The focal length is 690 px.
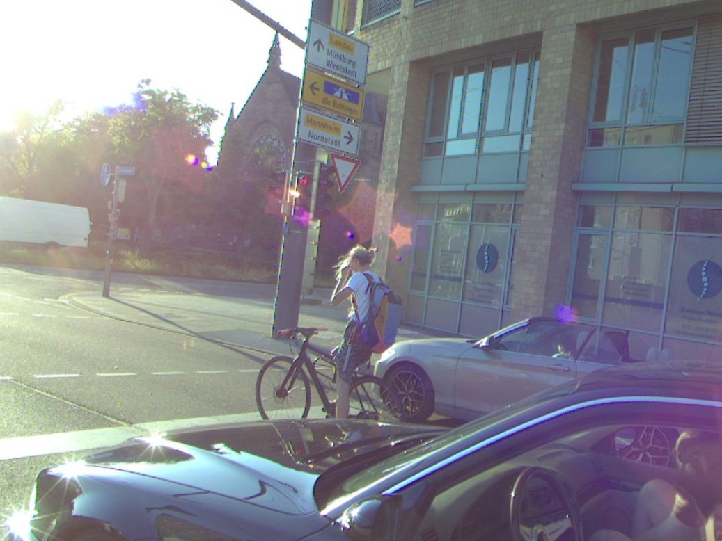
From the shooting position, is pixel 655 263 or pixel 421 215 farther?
pixel 421 215

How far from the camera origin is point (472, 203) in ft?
55.5

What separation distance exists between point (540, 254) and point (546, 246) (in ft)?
0.69

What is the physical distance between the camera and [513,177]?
15896 millimetres

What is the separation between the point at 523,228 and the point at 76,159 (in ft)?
197

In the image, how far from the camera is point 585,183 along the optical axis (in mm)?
14043

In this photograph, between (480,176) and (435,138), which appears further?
(435,138)

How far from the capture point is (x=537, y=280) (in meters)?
14.2

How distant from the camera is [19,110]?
86170 mm

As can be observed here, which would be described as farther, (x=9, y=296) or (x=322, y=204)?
(x=322, y=204)

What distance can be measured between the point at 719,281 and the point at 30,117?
288 ft

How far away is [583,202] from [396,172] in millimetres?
5736

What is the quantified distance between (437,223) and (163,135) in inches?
1415

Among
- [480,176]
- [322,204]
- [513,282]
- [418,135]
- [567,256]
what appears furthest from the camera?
[322,204]

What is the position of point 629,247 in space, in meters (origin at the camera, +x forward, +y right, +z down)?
(13.41, 5.48, -0.46)

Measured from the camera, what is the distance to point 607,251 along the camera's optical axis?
45.0 feet

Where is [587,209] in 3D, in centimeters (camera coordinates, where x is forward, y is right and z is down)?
(1521, 519, -135)

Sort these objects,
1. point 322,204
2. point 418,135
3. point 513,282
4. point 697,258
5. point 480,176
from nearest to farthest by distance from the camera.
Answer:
point 697,258 < point 513,282 < point 480,176 < point 418,135 < point 322,204

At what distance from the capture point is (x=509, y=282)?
15.7 meters

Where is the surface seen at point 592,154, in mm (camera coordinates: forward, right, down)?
(14196, 4963, -2393)

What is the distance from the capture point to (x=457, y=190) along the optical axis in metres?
17.0

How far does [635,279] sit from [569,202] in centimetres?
213

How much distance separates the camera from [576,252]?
14.3 m
